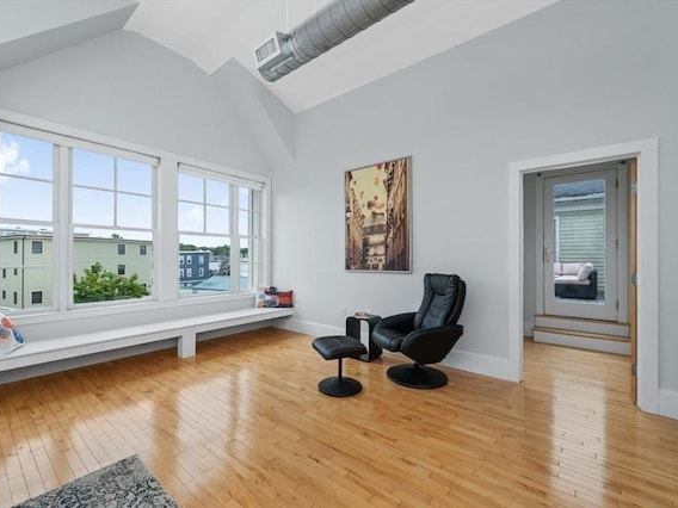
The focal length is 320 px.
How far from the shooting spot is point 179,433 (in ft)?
7.50

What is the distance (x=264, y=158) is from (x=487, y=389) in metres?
4.81

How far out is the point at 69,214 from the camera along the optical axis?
141 inches

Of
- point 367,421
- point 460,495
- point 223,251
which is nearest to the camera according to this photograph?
point 460,495

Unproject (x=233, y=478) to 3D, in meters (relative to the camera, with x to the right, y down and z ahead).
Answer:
(-0.60, 1.28, 1.82)

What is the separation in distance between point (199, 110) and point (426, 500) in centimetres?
522

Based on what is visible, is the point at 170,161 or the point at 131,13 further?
the point at 170,161

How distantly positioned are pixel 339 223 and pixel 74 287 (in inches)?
133

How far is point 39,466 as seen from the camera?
1896 mm

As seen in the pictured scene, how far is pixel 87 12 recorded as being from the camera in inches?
120

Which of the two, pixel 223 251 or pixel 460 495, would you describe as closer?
pixel 460 495

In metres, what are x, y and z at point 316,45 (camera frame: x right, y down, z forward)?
(-0.20, -1.91, 2.93)

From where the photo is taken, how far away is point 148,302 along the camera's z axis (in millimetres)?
4216

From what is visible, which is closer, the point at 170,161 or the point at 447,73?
the point at 447,73

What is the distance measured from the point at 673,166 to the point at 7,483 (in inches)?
194

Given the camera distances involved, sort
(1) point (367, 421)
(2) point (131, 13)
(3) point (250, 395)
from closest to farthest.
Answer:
(1) point (367, 421) < (3) point (250, 395) < (2) point (131, 13)

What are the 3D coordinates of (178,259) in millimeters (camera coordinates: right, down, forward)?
(-2291, 75, 4528)

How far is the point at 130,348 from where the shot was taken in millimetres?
4078

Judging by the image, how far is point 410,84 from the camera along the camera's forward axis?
13.0 ft

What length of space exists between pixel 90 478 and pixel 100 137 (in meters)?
3.55

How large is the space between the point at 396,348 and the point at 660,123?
2843 mm

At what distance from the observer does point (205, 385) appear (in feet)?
10.3

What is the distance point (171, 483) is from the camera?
1.77 m
